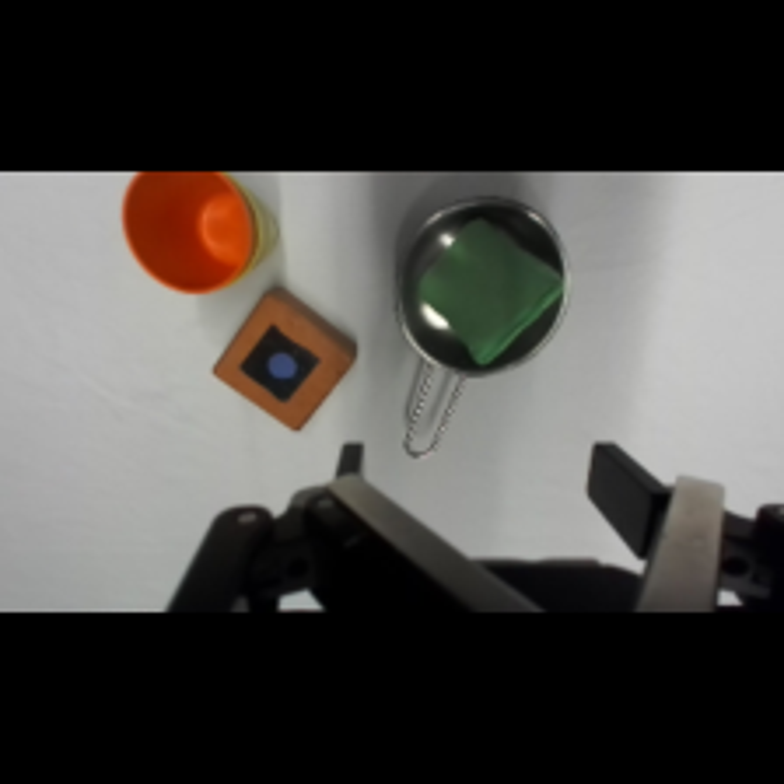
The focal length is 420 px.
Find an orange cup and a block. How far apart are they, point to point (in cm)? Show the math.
Orange cup: at (197, 232), depth ~ 34.4 cm
Block: at (288, 362), depth ~ 35.9 cm
Offset in the image plane ~ 12.6 cm
Depth offset = 35.9 - 34.4 = 1.5 cm
Total distance = sqrt(offset in the image plane**2 + depth offset**2) = sqrt(12.6**2 + 1.5**2) = 12.7 cm
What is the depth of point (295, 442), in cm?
42.3
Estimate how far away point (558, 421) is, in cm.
41.5
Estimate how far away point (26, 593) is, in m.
0.487
